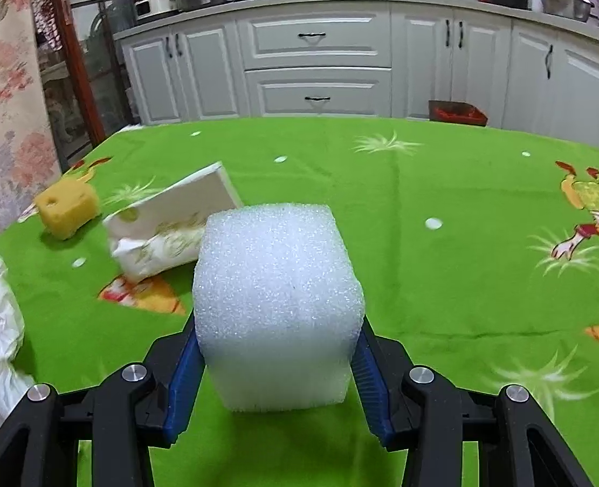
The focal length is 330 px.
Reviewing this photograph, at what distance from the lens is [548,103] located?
0.865 meters

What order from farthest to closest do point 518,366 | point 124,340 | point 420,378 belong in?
point 124,340
point 518,366
point 420,378

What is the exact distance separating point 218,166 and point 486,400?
167mm

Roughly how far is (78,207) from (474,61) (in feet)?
5.238

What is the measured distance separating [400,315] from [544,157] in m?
0.281

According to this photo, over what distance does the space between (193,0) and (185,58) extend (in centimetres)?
38.8

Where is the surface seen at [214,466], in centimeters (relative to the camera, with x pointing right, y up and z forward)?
(-3.4, -9.6, 11.6)

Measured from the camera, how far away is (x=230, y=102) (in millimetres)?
1626

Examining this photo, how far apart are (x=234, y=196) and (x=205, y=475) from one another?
146mm

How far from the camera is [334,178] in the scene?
0.904ft

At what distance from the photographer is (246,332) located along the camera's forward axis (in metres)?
0.095

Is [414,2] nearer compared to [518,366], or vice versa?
[518,366]

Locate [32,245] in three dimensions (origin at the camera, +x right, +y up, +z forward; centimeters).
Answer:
(-25.7, -0.5, 24.5)

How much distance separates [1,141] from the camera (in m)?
0.438

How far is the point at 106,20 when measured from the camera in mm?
1501

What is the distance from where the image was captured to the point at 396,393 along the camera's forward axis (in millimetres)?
73

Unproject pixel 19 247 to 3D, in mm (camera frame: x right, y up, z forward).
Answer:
(-277, -8, 245)

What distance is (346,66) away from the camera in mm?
1379

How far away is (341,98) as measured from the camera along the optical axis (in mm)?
1491

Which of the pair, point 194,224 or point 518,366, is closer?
point 518,366

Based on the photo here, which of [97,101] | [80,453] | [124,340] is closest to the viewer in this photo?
[80,453]

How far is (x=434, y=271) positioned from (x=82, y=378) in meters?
0.215

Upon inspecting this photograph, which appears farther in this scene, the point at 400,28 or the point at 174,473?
the point at 400,28
